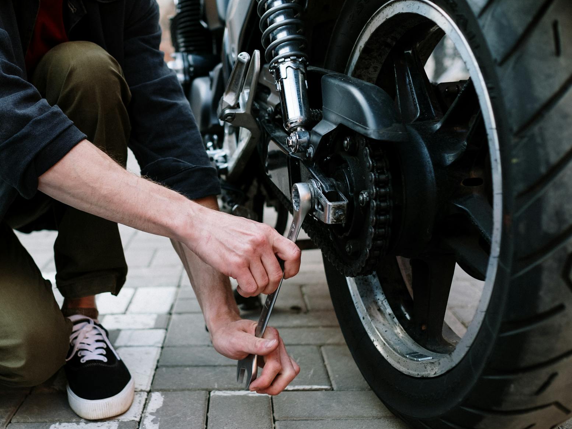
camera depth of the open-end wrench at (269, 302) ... 107.7 centimeters.
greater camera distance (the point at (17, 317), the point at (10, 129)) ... The point at (17, 317).
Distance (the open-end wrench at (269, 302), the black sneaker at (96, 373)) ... 30.8 centimeters.
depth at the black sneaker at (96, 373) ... 123.6 centimeters.
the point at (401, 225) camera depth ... 103.8 centimeters.
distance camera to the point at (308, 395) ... 122.7 centimeters.
